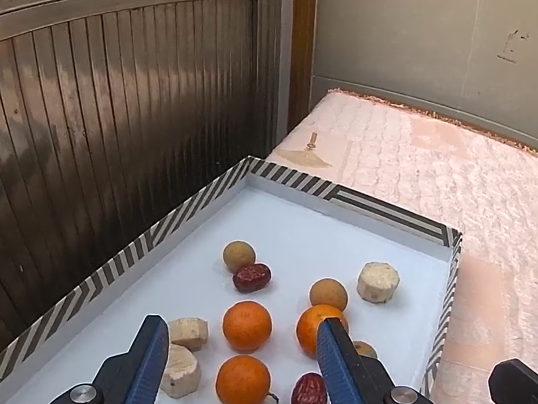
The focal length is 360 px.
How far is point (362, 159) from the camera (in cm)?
44.8
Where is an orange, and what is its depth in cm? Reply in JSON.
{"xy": [242, 382], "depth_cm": 18.7}
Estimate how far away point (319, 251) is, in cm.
30.8
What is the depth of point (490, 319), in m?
0.25
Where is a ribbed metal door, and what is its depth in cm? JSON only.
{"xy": [57, 137], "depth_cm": 30.6}
